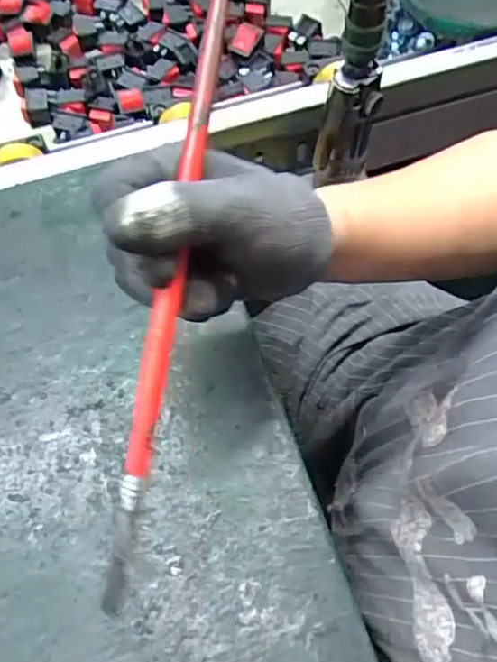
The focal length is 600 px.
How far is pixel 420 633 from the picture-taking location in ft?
1.046

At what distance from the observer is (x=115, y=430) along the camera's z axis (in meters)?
0.365

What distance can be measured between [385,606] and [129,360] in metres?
0.215

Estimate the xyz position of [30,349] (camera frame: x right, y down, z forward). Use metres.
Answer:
(-0.143, 0.012, 0.387)

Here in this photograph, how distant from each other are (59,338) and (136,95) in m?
0.278

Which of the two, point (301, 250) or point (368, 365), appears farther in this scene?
point (368, 365)

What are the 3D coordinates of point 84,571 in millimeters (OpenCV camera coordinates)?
(-90, 132, 330)

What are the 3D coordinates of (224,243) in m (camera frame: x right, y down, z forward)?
(-0.010, -0.036, 0.246)

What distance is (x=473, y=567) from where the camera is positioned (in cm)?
28.1

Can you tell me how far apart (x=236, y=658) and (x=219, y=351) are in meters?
0.172

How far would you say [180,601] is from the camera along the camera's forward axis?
1.058ft

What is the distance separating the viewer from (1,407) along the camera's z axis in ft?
1.217

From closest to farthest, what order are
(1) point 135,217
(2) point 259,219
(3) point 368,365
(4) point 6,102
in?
(1) point 135,217, (2) point 259,219, (3) point 368,365, (4) point 6,102

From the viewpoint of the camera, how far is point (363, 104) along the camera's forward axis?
16.88 inches

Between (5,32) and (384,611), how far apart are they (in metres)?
0.635

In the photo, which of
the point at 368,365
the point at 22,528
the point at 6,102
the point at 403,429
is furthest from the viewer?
the point at 6,102

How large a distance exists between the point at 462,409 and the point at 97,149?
1.197 feet

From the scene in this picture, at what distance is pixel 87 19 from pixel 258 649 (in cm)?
61.4

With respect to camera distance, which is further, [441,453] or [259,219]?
[441,453]

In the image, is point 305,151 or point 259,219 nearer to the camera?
point 259,219

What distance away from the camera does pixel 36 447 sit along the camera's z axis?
0.360 m

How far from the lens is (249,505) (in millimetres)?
344

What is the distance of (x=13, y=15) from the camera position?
60.8 centimetres
